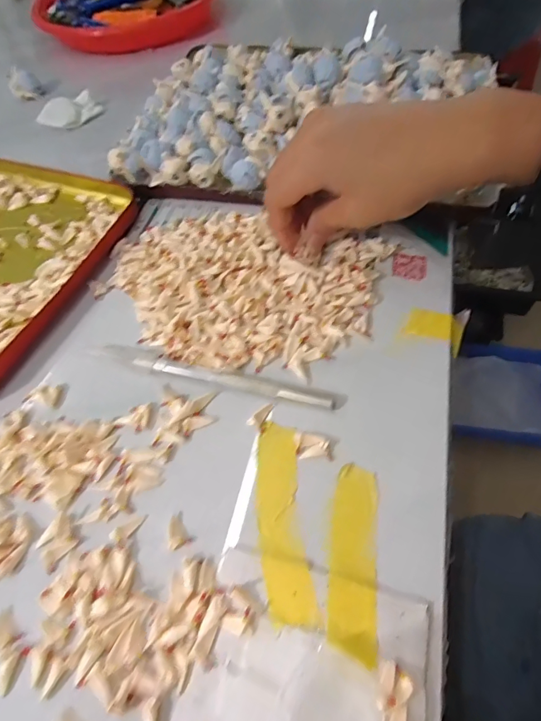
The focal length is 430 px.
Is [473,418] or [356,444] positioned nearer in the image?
[356,444]

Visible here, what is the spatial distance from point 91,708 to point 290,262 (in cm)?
24.3

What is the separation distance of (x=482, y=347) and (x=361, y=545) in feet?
3.287

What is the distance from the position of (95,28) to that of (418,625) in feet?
2.068

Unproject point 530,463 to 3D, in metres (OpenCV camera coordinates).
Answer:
(0.579, 0.228, 0.949)

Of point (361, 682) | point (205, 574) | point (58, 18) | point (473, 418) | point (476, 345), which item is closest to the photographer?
point (361, 682)

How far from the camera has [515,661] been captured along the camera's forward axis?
299 mm

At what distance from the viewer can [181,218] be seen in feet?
1.099

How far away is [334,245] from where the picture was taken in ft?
0.969

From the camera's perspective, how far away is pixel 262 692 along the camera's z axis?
0.166m

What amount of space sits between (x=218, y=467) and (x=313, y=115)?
0.625 ft

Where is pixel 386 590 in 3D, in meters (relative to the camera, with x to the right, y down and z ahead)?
(0.050, 0.098, 0.185)

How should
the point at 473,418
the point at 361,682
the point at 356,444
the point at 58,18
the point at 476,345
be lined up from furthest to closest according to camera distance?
1. the point at 476,345
2. the point at 473,418
3. the point at 58,18
4. the point at 356,444
5. the point at 361,682

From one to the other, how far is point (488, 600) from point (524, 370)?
33.01 inches

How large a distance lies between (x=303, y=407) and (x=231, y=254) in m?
0.122

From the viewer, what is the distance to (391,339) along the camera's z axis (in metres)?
0.257

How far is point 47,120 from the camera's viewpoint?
1.340 feet

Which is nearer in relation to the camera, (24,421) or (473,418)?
(24,421)

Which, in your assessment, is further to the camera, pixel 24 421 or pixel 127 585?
pixel 24 421

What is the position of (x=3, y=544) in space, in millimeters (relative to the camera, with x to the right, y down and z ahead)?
(-124, 85, 205)

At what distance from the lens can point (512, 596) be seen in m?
0.326

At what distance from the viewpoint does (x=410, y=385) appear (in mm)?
243

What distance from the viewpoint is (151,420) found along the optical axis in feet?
0.784
